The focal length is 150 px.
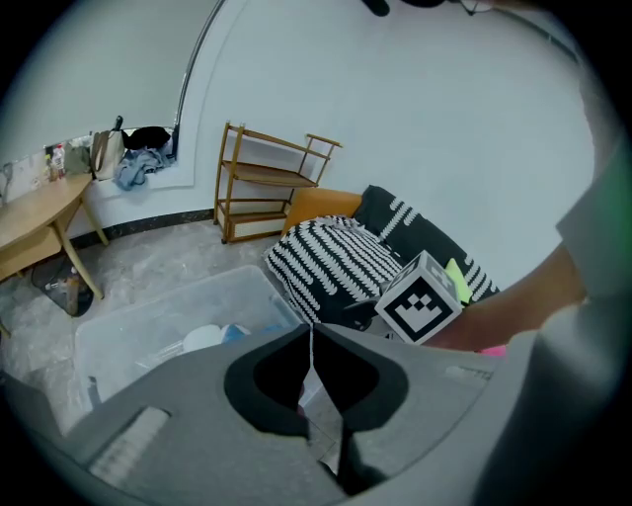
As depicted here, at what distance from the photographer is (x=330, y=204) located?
2.386ft

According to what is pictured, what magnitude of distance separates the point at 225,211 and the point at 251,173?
0.265 meters

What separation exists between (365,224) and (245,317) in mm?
899

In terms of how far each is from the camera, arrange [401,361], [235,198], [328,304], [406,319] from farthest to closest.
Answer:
[235,198]
[328,304]
[406,319]
[401,361]

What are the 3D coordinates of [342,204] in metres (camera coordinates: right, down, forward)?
(0.155, -0.276, 0.801)

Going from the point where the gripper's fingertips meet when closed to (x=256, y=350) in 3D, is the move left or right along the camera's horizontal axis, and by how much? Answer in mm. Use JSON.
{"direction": "left", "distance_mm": 38}

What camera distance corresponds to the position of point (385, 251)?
82.1 cm

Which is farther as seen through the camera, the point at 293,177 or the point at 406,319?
the point at 293,177

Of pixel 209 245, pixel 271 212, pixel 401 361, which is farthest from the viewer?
pixel 271 212

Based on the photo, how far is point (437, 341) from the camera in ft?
0.395

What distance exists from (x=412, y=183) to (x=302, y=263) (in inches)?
33.71

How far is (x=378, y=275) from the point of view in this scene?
60.2 centimetres

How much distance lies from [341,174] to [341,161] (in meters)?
0.103

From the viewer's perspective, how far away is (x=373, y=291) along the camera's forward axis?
1.749 ft

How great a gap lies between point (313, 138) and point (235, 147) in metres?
0.717

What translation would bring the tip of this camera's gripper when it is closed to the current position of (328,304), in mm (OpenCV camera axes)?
(50, 162, 487)

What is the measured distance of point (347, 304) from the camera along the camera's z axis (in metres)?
0.549

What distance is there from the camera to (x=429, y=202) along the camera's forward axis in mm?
772

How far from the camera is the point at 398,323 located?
5.18 inches

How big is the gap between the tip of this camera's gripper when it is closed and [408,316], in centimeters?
8.7

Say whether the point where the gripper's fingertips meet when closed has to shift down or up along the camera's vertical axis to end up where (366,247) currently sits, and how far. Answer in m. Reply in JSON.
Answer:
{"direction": "up", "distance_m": 0.083}

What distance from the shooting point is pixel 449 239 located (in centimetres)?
67.7

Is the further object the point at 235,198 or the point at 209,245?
the point at 235,198

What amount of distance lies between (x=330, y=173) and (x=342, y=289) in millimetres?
986

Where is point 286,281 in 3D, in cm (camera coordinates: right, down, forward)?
(-14.4, 14.6, 76.1)

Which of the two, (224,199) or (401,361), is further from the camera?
(224,199)

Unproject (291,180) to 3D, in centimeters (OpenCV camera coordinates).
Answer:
(-15.4, -49.8, 95.0)
